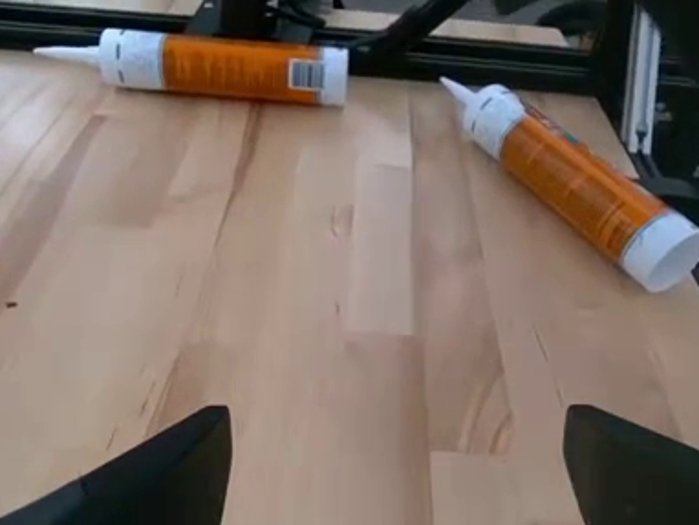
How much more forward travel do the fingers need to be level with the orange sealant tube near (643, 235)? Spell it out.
Eleven inches

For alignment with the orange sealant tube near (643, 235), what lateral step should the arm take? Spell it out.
Right by seven inches

